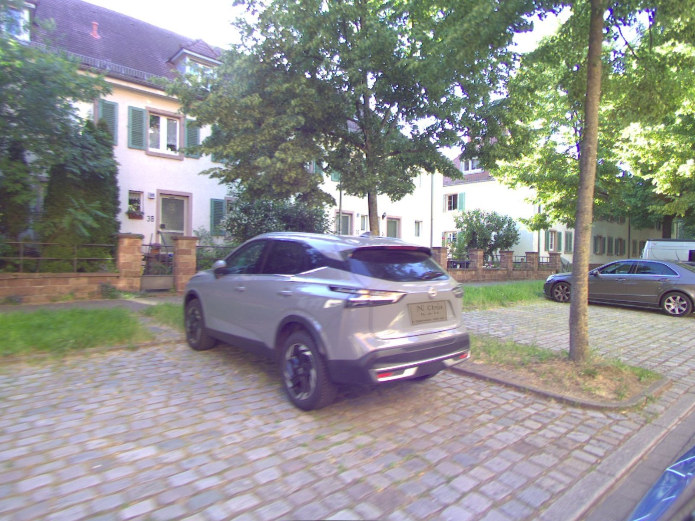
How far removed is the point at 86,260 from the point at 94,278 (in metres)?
0.61

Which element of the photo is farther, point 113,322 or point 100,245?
point 100,245

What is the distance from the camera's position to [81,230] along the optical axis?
9.20m

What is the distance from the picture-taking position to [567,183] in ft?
63.7

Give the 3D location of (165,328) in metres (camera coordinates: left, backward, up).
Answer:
(2.90, -6.78, -1.04)

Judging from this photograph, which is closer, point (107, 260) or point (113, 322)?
point (113, 322)

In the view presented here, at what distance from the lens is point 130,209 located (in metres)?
14.2

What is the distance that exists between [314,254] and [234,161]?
6.54 metres

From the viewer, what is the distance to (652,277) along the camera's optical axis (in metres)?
12.1

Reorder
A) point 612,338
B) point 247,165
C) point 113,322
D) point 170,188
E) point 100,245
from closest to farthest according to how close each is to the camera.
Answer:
1. point 113,322
2. point 612,338
3. point 247,165
4. point 100,245
5. point 170,188

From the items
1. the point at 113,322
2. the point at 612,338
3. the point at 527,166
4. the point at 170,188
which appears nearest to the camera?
the point at 113,322

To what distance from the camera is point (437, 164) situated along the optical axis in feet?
43.0

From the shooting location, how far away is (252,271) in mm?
4942

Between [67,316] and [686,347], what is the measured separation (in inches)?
403

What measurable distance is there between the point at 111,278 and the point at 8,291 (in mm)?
2023

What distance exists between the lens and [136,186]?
47.1ft

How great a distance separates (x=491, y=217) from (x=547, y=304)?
16349 mm

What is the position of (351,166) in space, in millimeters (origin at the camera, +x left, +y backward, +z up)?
(-89, -9545, 2000)

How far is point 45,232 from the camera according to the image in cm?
930

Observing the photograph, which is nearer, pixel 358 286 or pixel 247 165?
pixel 358 286

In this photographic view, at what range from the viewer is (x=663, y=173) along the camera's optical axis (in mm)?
13545

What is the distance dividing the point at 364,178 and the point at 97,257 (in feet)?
22.2

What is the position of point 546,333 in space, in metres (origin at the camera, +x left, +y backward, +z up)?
(-3.64, -8.05, -1.29)
